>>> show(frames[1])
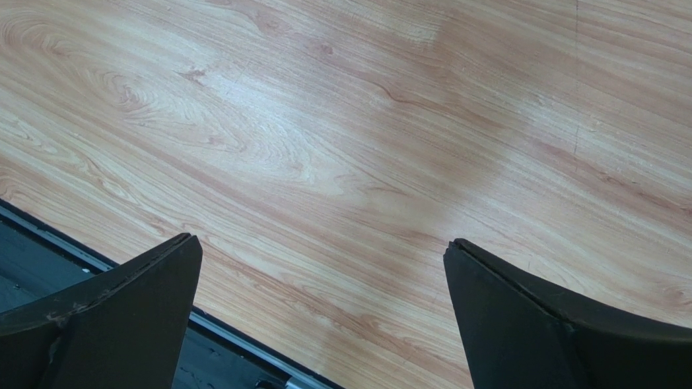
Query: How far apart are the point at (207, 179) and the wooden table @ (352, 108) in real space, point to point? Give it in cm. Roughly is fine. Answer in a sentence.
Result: The wooden table @ (352, 108) lies at a distance from the point at (207, 179) of about 14 cm.
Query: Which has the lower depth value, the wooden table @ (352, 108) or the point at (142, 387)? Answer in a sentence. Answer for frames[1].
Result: Between the wooden table @ (352, 108) and the point at (142, 387), the one more in the foreground is the point at (142, 387).
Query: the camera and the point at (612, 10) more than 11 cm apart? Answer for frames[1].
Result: Yes
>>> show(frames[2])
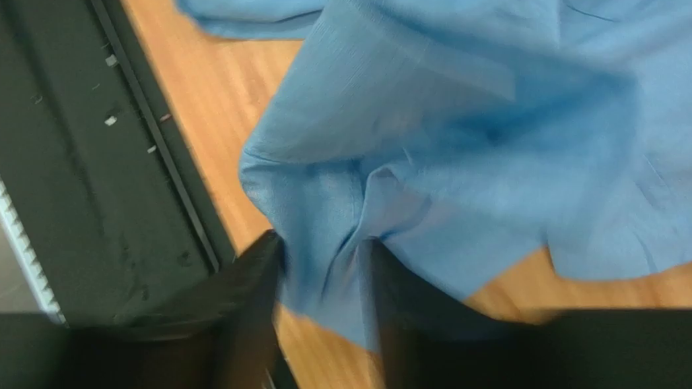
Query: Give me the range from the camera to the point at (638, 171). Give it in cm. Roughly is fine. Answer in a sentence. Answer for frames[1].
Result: Relative to the camera, the point at (638, 171) sits at a depth of 28 cm.
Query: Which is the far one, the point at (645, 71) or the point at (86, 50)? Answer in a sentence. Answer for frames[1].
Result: Of the point at (645, 71) and the point at (86, 50), the one sitting further away is the point at (86, 50).
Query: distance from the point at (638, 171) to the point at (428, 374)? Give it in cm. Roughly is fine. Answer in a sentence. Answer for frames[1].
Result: The straight-line distance between the point at (638, 171) and the point at (428, 374) is 22 cm.
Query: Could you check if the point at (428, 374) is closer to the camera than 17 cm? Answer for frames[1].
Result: No
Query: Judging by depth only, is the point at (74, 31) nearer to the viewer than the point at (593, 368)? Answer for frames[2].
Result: No
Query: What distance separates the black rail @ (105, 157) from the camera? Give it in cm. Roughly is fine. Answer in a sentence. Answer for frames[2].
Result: The camera is separated from the black rail @ (105, 157) by 31 cm.
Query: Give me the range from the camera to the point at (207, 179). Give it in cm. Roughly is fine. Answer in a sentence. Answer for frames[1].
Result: The distance from the camera to the point at (207, 179) is 36 cm.
